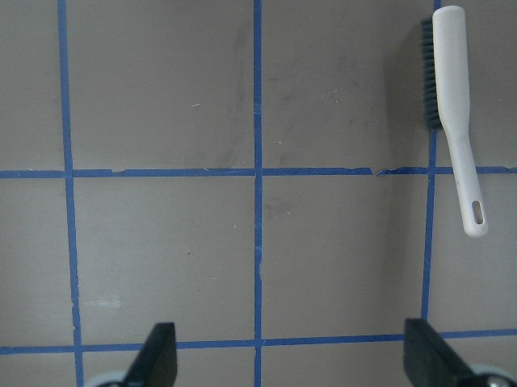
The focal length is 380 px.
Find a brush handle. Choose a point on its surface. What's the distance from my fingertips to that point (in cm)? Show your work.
Where the fingertips would meet: pixel (288, 329), depth ~ 16.0 cm
Brush handle: pixel (465, 176), depth ~ 44.5 cm
Forward = object depth - fingertip depth = 44.5 - 16.0 = 28.5 cm
Right of the fingertips ~ 23.3 cm
Down from the fingertips ~ -7.9 cm
Total distance = sqrt(forward**2 + right**2 + down**2) = sqrt(28.5**2 + 23.3**2 + (-7.9)**2) = 37.7 cm
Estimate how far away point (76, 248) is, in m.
0.493
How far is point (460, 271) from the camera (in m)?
0.532
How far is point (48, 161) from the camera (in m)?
0.478
